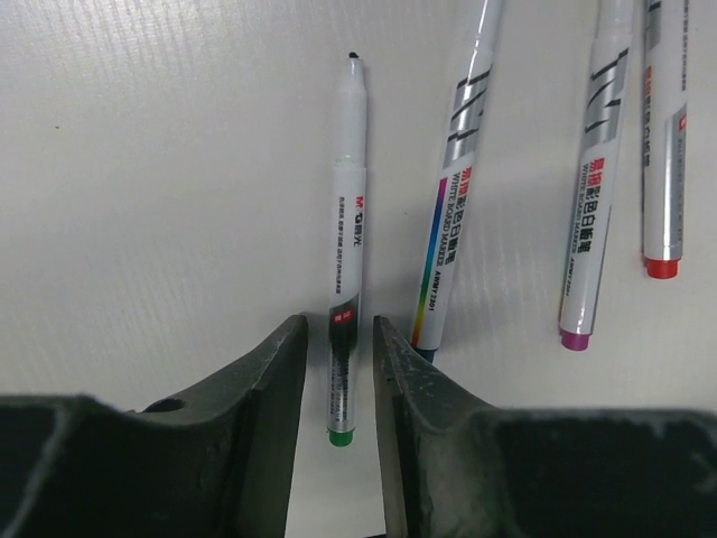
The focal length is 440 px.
Determine whether the red cap at (663, 269) or the pen at (459, 139) is closer to the gripper's fingertip.

pen

What's the spacing between the jaw tips and the green cap at (340, 437)? Measure in cm. No need to be exact. Just the number.

4

Relative to where the hand is now, is the purple cap at (576, 342) left or right?

right

